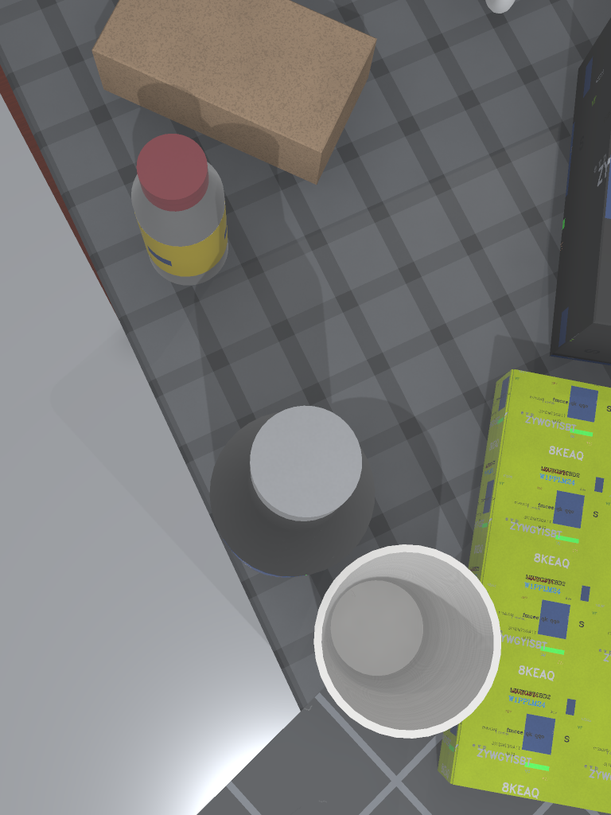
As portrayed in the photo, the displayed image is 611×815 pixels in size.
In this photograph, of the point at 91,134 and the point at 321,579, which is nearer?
the point at 321,579

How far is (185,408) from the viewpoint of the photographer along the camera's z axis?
490 mm

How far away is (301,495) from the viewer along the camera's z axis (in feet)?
0.83

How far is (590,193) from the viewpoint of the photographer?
473mm

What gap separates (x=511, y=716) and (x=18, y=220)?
1.15m

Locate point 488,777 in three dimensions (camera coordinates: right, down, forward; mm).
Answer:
(83, 168, 435)

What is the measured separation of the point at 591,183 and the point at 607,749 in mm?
270

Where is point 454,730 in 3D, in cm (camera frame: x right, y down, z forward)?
(6.9, 15.0, 44.5)

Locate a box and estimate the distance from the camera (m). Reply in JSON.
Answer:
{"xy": [240, 73], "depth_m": 0.480}

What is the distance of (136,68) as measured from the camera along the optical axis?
478mm

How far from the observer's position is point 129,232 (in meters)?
0.51

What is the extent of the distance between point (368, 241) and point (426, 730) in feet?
0.84

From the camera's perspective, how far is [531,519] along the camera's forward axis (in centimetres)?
45.7

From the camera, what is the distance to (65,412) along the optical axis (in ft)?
4.40

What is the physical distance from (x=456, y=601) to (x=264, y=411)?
142 mm

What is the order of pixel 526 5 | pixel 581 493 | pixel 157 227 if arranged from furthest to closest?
1. pixel 526 5
2. pixel 581 493
3. pixel 157 227

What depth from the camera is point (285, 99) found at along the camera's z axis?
0.48m

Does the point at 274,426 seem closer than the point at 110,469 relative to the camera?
Yes
